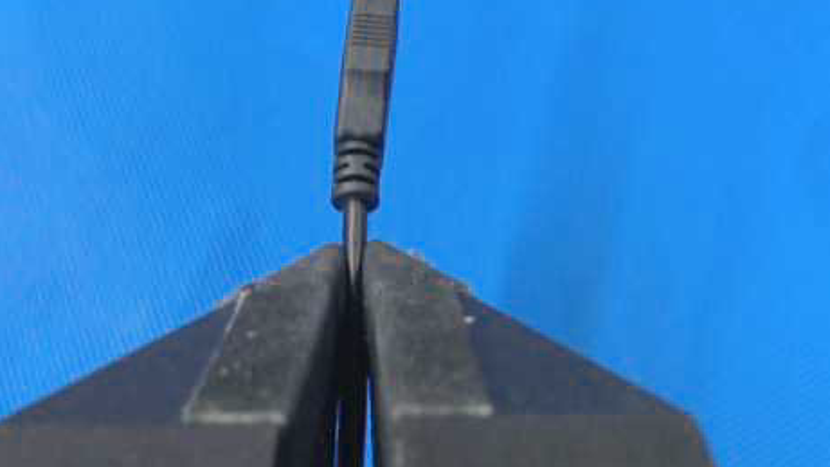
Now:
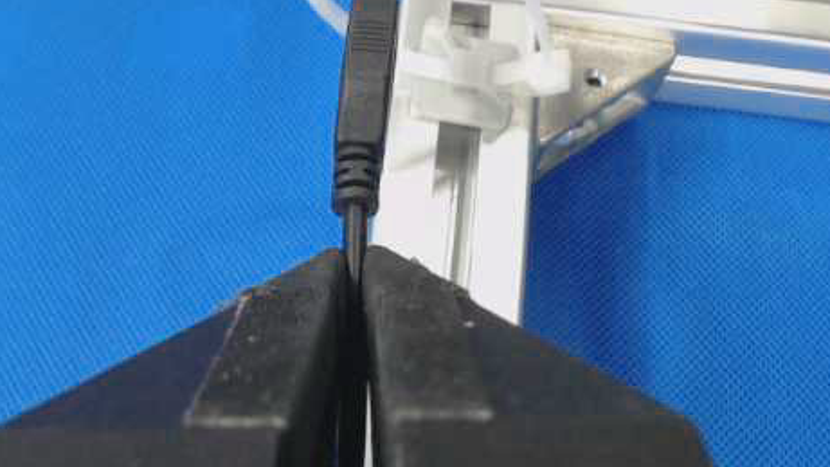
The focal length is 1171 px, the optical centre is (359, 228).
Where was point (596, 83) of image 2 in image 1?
out of view
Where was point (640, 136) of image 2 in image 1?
out of view
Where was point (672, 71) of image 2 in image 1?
out of view
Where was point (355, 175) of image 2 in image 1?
moved
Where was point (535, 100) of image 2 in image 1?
out of view
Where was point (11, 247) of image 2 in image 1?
[648, 118]
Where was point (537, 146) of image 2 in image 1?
out of view
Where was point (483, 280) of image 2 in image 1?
out of view
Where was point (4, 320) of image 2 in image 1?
[643, 184]
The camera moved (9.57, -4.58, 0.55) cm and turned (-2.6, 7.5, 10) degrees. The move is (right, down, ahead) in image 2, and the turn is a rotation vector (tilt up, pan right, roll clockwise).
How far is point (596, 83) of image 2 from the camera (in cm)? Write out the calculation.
In image 1: out of view, so can't triangulate
Depth by eye ~ 24.7 cm
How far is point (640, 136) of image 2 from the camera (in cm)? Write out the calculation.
In image 1: out of view, so can't triangulate
Depth by eye ~ 26.5 cm
